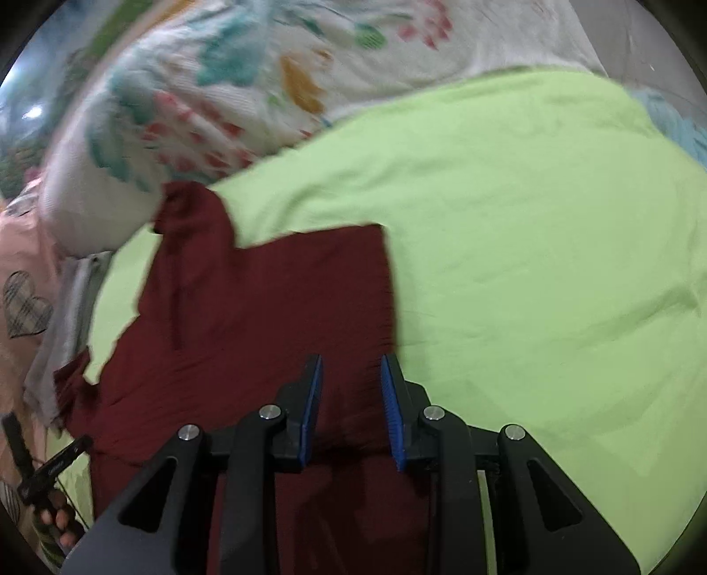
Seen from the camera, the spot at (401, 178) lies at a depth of 0.25 metres.
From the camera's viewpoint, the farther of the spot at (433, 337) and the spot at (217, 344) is the spot at (217, 344).
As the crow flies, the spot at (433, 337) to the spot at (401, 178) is 0.17 metres.
